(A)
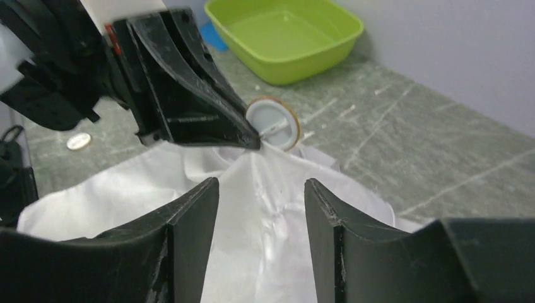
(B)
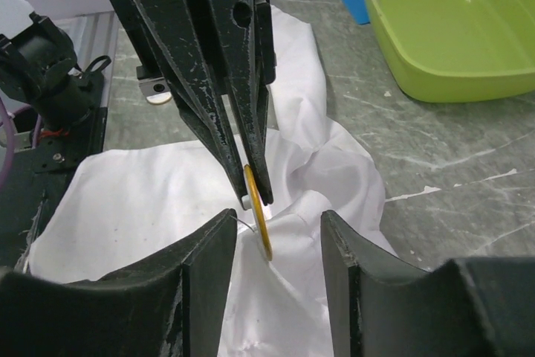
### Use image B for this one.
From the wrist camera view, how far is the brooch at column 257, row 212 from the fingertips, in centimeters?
around 1.6 cm

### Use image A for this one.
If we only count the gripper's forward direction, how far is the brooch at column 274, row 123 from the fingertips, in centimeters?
around 5.6 cm

